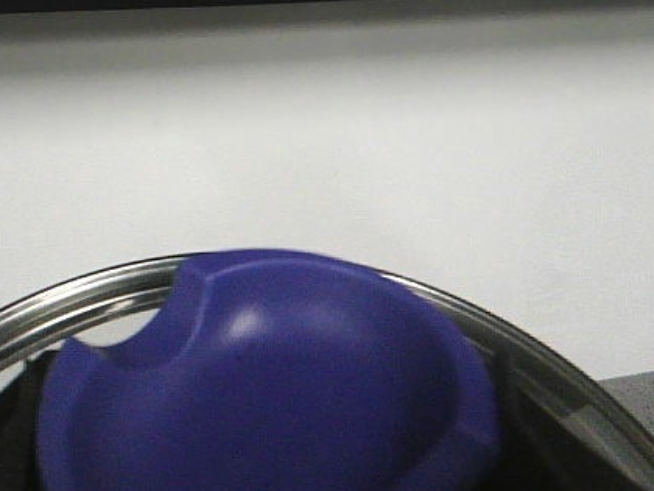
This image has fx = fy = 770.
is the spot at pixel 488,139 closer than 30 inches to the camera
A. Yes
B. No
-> A. Yes
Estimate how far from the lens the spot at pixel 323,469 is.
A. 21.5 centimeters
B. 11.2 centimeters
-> B. 11.2 centimeters
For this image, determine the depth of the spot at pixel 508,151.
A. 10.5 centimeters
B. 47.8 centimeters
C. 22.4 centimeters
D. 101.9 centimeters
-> B. 47.8 centimeters
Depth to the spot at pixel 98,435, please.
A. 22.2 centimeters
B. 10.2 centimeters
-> B. 10.2 centimeters
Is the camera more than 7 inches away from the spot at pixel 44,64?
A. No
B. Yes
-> B. Yes
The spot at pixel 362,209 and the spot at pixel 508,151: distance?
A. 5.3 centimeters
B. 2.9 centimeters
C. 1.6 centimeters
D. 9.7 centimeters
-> D. 9.7 centimeters
